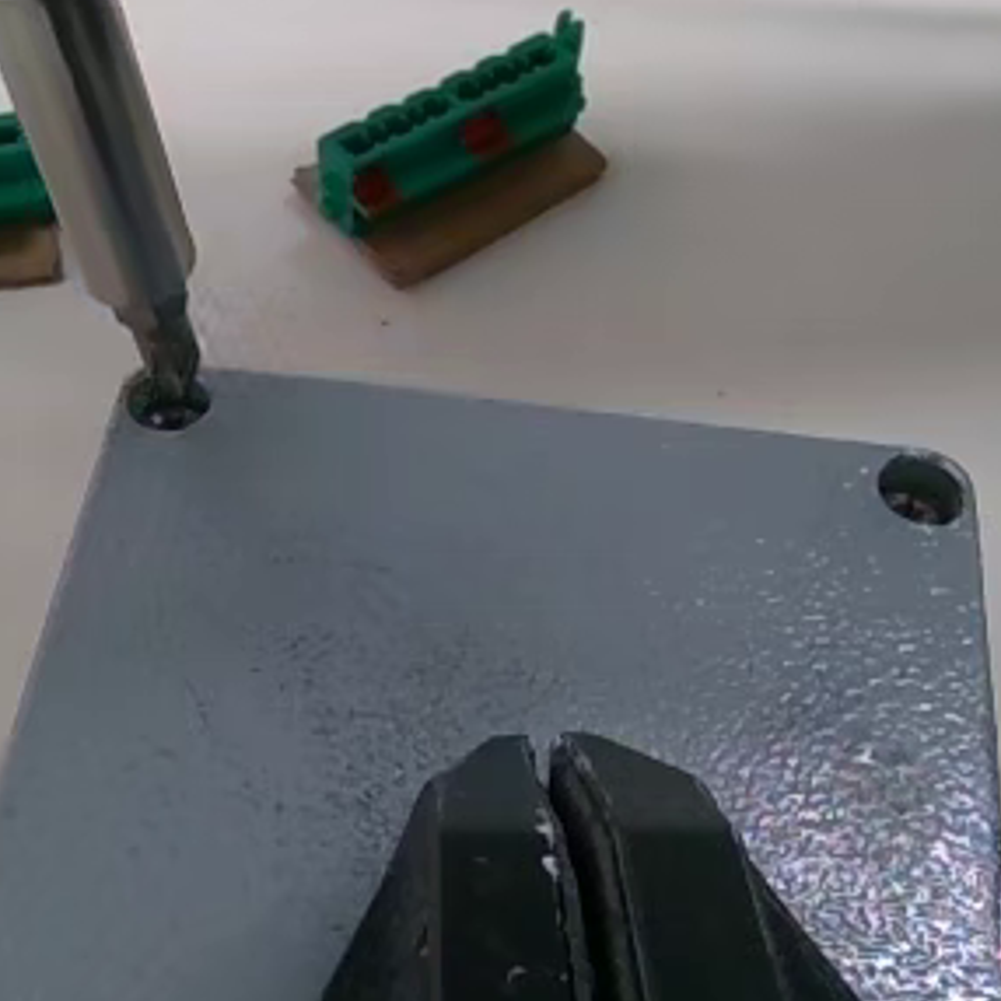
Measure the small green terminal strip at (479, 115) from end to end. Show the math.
True span ≈ 4.4 cm
Edges: (318, 199), (579, 65)
Span in the image = √((579 − 318)² + (199 − 65)²) = 293 px
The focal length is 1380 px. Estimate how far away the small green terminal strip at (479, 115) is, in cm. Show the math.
Depth = focal length × true span / span in the image = 1380 × 4.4 / 293 = 20.7 cm
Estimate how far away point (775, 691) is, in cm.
10.9
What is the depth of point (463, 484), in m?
0.118
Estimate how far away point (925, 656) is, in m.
0.112
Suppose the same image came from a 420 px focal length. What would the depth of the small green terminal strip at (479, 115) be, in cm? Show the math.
Depth = focal length × true span / span in the image = 420 × 4.4 / 293 = 6.3 cm
